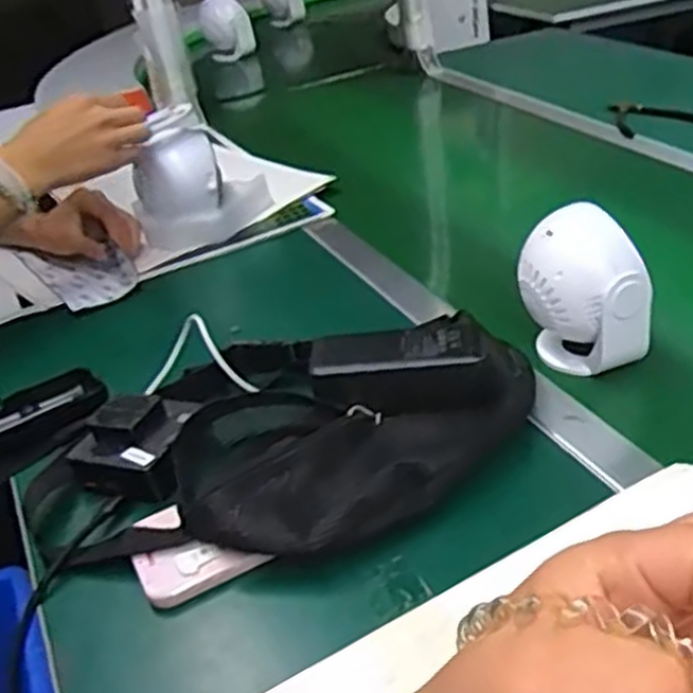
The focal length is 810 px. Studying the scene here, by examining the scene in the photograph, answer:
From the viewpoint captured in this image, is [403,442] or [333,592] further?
[403,442]

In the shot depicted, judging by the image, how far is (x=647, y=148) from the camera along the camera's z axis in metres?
1.06

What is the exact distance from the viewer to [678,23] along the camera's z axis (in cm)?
202.3

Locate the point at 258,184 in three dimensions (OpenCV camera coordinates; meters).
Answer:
(-0.098, -0.188, 0.989)

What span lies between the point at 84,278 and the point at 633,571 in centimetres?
81.5

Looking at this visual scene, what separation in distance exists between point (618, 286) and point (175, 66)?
41.00 inches

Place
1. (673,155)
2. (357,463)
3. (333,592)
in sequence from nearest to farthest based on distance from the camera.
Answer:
1. (333,592)
2. (357,463)
3. (673,155)

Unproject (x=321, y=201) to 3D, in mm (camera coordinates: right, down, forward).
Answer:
(-25, -173, 1003)

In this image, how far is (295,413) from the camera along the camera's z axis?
1.996ft

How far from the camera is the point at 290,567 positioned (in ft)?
1.67

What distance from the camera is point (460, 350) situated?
22.98 inches

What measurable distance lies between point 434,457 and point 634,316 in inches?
7.81

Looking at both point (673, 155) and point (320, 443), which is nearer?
point (320, 443)

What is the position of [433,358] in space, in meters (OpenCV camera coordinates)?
(0.065, 0.009, 0.584)

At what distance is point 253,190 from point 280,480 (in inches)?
20.45

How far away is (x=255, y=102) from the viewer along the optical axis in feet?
5.39

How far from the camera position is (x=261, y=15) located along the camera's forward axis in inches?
86.00

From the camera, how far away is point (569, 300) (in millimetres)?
593

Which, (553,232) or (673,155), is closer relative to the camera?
(553,232)

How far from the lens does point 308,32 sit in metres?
2.02

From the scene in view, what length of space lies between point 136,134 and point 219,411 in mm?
377

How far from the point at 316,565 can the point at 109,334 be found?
17.96 inches

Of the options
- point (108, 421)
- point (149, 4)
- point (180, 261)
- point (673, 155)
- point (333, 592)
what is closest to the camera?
point (333, 592)
